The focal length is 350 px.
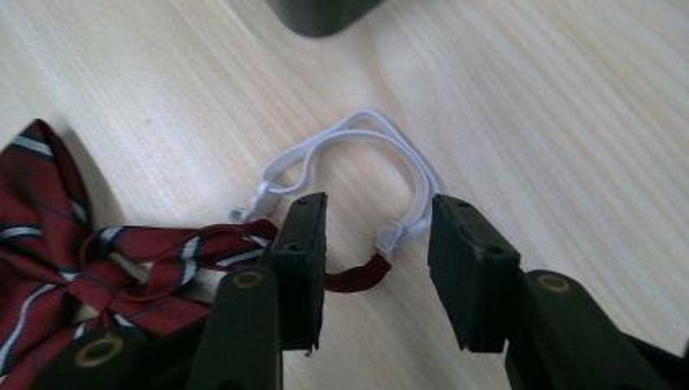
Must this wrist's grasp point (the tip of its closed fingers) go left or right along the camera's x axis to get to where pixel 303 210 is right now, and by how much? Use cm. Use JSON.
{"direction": "left", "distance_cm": 1.9}

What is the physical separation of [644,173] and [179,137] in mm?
185

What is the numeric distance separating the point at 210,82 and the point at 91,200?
0.067m

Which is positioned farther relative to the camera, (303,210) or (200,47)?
(200,47)

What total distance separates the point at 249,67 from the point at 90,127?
0.069 metres

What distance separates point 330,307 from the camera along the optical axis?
138 mm

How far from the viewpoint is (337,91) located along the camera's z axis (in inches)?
5.57

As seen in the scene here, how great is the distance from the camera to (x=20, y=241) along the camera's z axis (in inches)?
5.16

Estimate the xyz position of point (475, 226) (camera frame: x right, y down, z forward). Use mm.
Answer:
(30, 7, 79)

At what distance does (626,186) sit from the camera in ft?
0.452

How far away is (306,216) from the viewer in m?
0.085

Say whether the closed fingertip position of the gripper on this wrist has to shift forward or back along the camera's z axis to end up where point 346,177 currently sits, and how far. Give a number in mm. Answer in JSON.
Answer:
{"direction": "forward", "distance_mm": 27}

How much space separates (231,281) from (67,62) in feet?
0.455

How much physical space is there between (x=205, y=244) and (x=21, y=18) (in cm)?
12.5

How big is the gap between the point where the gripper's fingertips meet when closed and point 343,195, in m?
0.029

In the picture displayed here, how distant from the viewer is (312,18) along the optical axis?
0.127 metres

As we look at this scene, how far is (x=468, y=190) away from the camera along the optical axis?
0.139m

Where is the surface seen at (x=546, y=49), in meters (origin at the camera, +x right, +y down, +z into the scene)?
(0.081, -0.058, 0.141)

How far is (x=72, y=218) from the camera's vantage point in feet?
0.411

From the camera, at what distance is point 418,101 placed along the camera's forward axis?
0.141m

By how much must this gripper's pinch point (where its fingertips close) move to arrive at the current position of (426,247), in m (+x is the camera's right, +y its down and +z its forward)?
(0.023, 0.014, 0.026)

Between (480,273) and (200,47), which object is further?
(200,47)

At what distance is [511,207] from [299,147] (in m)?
0.086

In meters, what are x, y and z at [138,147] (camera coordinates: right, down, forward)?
(-0.083, -0.019, 0.142)

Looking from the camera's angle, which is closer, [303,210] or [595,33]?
[303,210]
